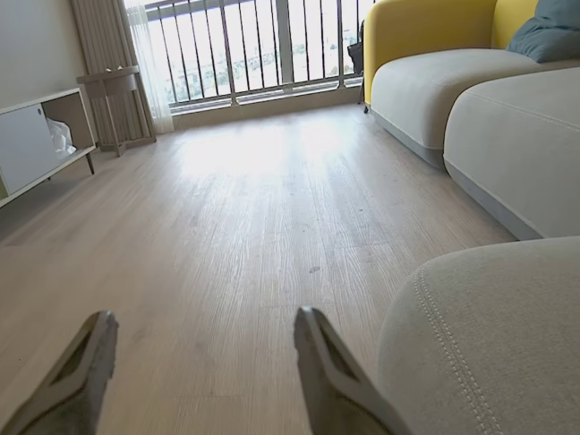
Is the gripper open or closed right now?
The gripper is open, with a clear gap between its two fingers.
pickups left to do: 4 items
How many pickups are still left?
There are 4 items left to pick up.
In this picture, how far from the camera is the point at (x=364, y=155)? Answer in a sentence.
In camera coordinates, the point at (x=364, y=155) has a depth of 2.11 m.
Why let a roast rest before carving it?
Resting helps the meat hold on to its juices, so less runs out when you cut it.
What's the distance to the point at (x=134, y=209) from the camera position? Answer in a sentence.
Seen from the camera, the point at (x=134, y=209) lies at a depth of 1.77 m.
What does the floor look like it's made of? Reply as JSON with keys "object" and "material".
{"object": "floor", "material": "wood or wood-look planks"}
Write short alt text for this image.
Low view across a bright living room floor, with a sofa on the right and a railed window at the far end.
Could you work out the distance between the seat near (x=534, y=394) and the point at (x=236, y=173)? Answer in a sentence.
The 3D distance between the seat near (x=534, y=394) and the point at (x=236, y=173) comes to 1.88 m.
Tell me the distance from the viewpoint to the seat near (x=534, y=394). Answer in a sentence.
The seat near (x=534, y=394) is at a depth of 0.32 m.
